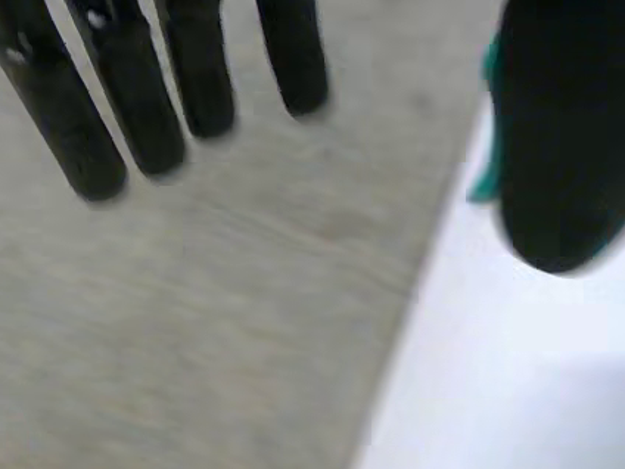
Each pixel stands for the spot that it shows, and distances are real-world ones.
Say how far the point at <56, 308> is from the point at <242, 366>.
around 19.3 cm
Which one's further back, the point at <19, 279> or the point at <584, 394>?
the point at <19, 279>
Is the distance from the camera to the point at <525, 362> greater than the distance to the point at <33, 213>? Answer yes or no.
no
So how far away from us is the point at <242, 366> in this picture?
around 58.4 cm
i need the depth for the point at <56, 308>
around 55.4 cm
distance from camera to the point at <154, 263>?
around 58.5 cm
